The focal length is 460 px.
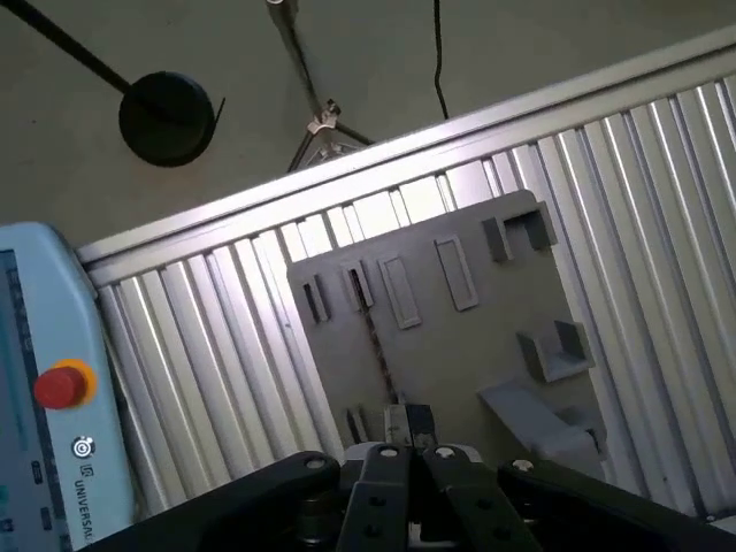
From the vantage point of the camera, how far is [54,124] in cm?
116.9

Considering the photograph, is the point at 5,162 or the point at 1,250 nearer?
the point at 1,250

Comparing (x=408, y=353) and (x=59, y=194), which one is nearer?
(x=408, y=353)

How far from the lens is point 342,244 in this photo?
1.199 ft

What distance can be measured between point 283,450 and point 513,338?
0.677 ft

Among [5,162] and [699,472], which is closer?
[699,472]

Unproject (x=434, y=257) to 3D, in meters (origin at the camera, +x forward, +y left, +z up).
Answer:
(0.358, -0.051, 0.019)

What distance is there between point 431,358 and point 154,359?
224 millimetres

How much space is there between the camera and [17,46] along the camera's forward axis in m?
1.165

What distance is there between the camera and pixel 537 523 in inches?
4.27

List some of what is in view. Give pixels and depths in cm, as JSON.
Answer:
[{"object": "pale blue control pendant", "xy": [46, 334], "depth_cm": 33.4}, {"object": "grey holder plate", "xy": [460, 346], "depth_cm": 36.1}]

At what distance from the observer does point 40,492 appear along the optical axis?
0.342 meters

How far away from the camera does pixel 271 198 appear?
0.364 m

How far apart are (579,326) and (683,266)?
120 mm

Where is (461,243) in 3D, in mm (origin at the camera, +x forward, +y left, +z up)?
(358, -73, 30)

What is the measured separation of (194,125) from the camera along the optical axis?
1.132 m

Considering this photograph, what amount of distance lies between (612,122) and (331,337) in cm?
28.4

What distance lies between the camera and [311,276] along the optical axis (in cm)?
33.8
